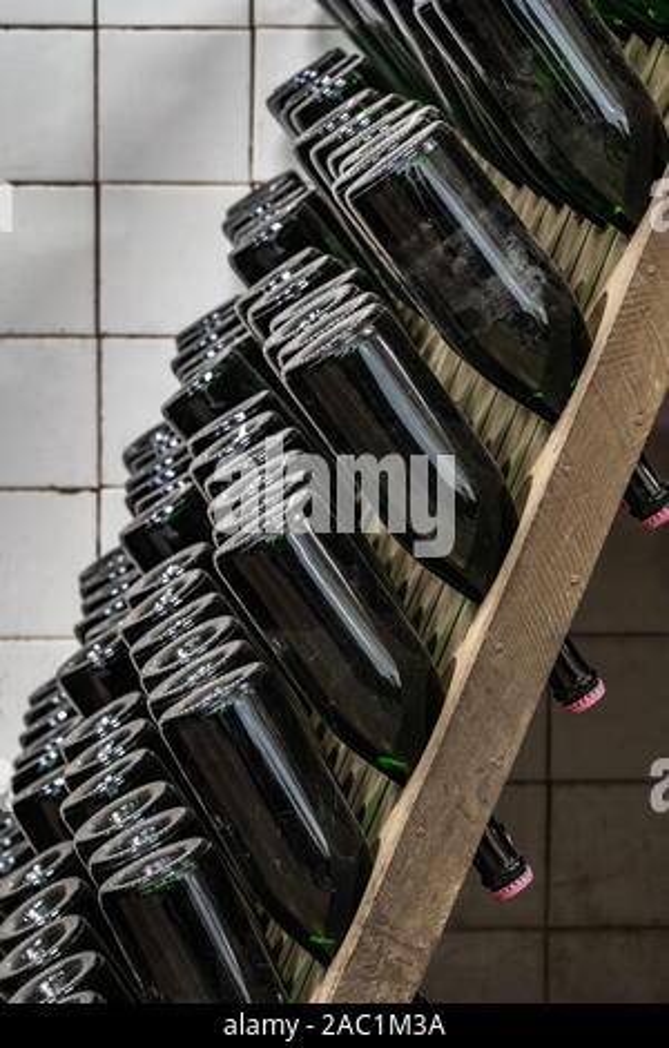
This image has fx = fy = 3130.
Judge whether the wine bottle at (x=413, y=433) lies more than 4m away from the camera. No.
